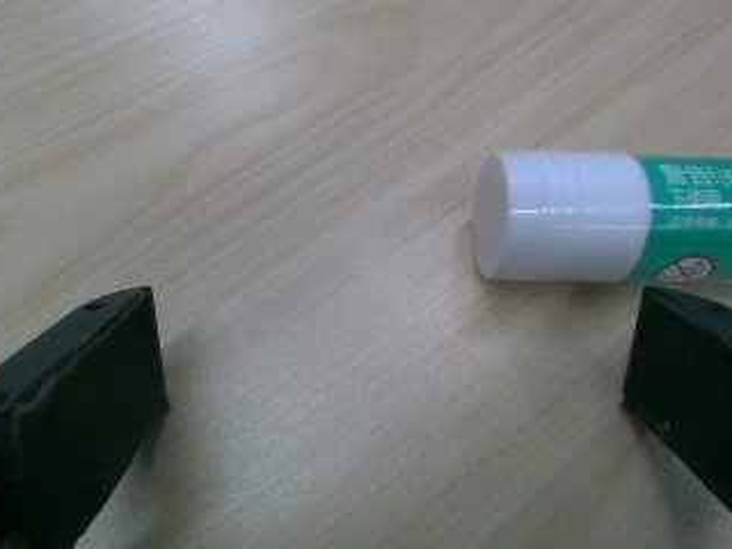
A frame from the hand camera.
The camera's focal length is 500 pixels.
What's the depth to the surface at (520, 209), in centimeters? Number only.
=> 9.6
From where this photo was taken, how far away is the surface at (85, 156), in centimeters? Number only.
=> 12.7
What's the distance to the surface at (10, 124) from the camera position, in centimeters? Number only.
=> 13.2
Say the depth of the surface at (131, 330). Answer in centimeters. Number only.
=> 7.5
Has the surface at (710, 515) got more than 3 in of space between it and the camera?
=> Yes
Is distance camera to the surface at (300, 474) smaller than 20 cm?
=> Yes
